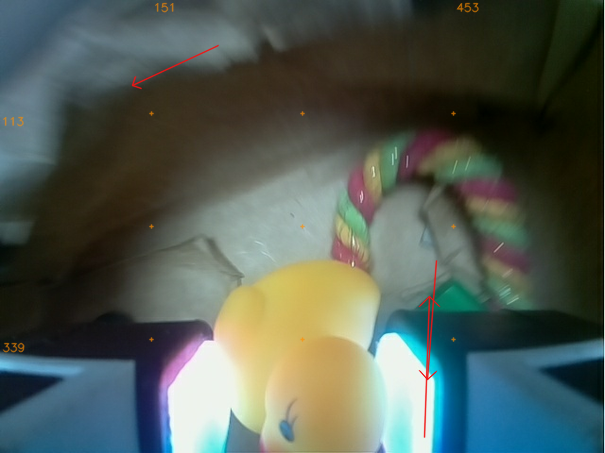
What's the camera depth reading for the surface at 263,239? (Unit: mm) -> 156 millimeters
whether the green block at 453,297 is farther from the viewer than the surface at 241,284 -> no
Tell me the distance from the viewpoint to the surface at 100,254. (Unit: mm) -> 161 millimeters
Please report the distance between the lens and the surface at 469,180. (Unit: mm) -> 116 millimeters
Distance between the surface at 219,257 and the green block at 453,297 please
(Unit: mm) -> 108 millimeters
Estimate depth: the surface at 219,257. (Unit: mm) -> 157 millimeters
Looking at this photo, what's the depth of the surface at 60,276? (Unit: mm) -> 161 millimeters
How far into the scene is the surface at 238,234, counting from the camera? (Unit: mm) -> 157 millimeters
